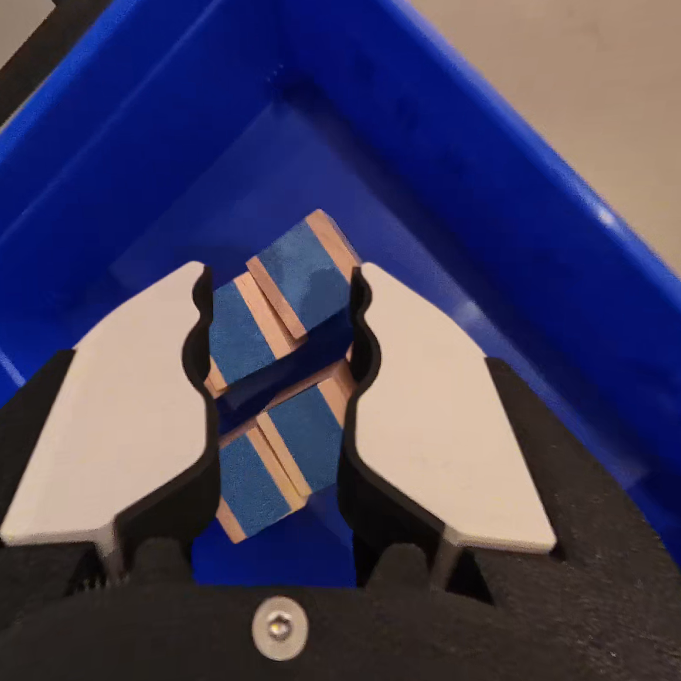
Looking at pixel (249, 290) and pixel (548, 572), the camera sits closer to pixel (548, 572).
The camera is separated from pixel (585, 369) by 21.4 cm.
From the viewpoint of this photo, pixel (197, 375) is 10.1 cm away.
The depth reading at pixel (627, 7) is 19.9 cm.
